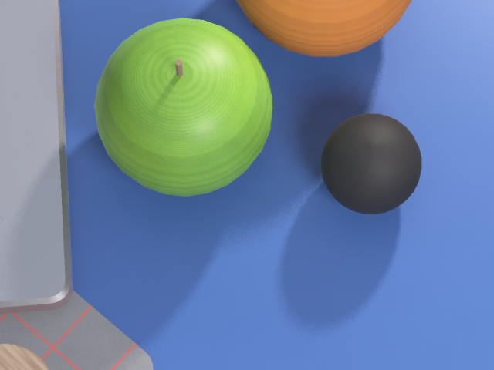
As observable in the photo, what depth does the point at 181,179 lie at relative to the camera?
742mm

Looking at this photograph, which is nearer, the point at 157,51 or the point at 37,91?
the point at 157,51

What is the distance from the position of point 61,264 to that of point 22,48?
0.314 feet

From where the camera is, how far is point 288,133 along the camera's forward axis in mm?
792

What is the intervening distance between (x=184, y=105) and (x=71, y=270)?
0.087 metres

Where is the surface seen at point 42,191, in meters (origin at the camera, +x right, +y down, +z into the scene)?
(-0.081, 0.003, 0.771)

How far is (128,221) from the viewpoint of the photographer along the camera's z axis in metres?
0.779

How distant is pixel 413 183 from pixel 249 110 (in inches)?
2.82

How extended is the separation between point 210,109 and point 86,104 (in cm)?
8.6

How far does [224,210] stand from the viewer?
780 millimetres

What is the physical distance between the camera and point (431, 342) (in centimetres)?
75.9

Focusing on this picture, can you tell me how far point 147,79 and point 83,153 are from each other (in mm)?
70

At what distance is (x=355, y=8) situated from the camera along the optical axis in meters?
0.751

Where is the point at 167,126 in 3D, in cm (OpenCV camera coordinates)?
(-3.0, -2.2, 72.9)

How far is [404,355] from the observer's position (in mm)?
757

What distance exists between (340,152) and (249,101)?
4.2 cm

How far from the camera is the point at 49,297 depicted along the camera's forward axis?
0.755m

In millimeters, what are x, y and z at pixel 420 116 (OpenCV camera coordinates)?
(71, -28, 794)

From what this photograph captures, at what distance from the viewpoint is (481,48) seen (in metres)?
0.804
